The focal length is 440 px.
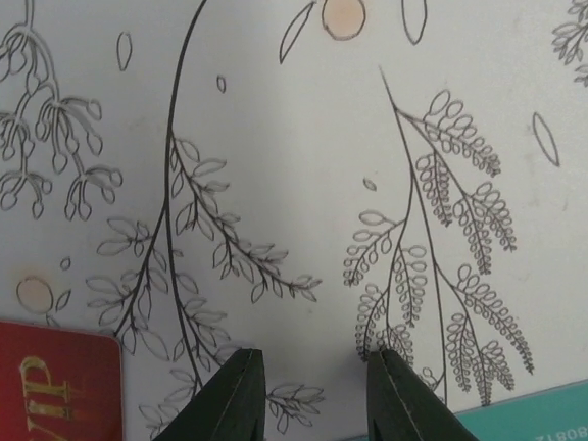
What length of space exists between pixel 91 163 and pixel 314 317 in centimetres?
5.7

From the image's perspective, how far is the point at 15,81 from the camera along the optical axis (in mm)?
89

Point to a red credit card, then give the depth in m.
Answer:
(12, 385), 0.110 m

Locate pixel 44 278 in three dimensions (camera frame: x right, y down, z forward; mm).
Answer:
(-56, 13, 101)

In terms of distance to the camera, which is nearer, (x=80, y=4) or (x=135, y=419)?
(x=80, y=4)

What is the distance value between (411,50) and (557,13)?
0.083 ft

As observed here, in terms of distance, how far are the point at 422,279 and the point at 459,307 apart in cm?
1.0

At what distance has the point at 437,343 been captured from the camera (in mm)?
93

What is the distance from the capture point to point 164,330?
0.100 metres

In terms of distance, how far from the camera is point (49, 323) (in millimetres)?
104

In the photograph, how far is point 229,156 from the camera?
0.088 meters

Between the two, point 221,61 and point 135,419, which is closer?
point 221,61

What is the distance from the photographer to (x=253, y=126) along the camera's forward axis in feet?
0.281

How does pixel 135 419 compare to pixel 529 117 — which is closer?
pixel 529 117

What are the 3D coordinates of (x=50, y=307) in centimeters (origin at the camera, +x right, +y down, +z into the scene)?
(-5.6, 2.0, 10.3)

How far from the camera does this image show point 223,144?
8.7cm

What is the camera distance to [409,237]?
8.8 centimetres

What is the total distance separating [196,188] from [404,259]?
4.5 cm
